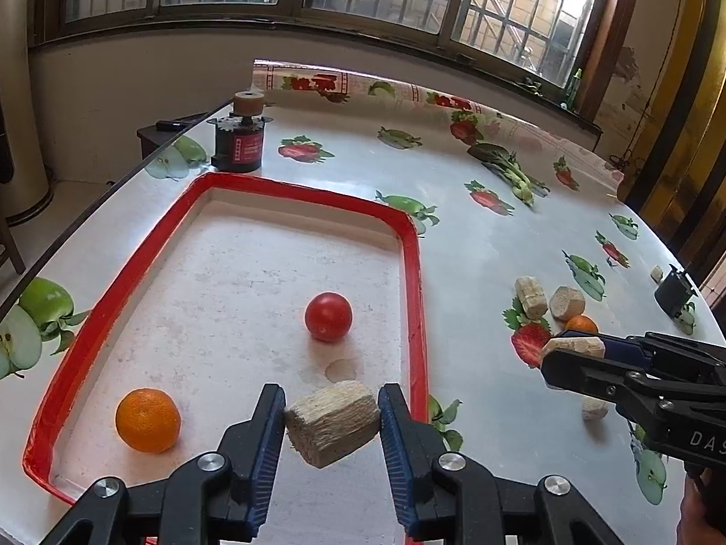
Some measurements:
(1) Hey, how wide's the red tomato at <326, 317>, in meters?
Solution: Somewhere near 0.031 meters.
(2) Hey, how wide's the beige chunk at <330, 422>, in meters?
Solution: Somewhere near 0.031 meters.
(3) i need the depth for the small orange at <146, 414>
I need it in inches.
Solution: Estimated at 6.1 inches.
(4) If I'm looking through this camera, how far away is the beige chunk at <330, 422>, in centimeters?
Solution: Approximately 11.0 centimeters.
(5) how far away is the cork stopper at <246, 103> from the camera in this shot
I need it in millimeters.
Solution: It's roughly 337 millimeters from the lens.
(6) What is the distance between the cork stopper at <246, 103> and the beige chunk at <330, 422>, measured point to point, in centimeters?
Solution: About 35.2 centimeters apart.
